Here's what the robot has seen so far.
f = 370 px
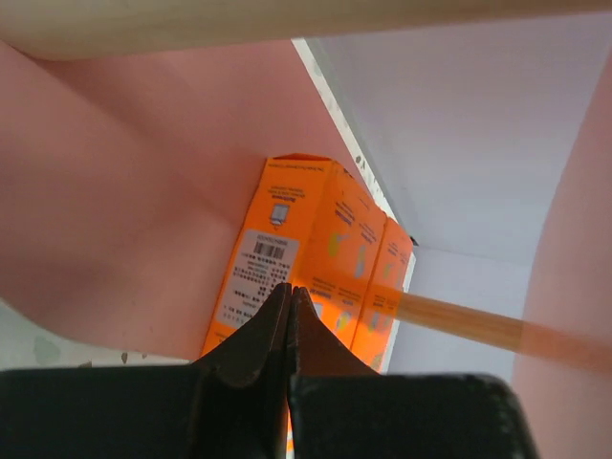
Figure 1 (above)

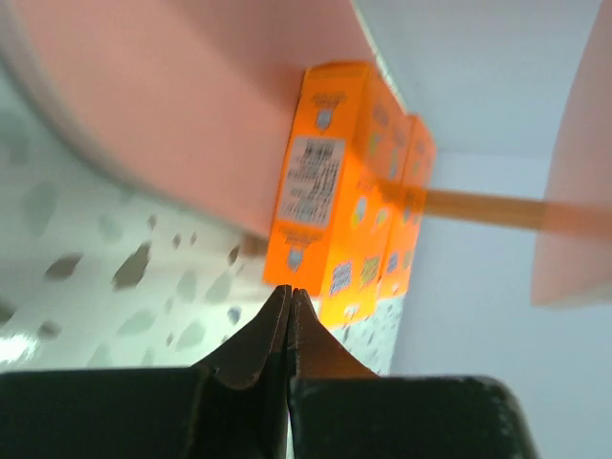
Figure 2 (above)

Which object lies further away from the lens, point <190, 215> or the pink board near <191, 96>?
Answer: point <190, 215>
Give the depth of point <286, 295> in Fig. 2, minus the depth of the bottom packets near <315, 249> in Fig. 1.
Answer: -2.5 inches
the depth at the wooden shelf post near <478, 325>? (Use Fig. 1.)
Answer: 13.5 inches
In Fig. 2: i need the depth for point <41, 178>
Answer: 5.3 inches
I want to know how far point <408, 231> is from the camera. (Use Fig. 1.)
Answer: 29.0 inches
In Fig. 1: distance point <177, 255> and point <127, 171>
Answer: 1.8 inches
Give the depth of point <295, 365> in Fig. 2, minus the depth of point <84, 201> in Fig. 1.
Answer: -2.1 inches
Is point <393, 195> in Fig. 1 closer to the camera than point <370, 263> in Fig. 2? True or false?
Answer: false
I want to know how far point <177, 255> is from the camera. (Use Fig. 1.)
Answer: 6.8 inches
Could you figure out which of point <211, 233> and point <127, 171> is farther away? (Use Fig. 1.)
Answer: point <211, 233>
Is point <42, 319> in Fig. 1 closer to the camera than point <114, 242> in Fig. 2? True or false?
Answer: true
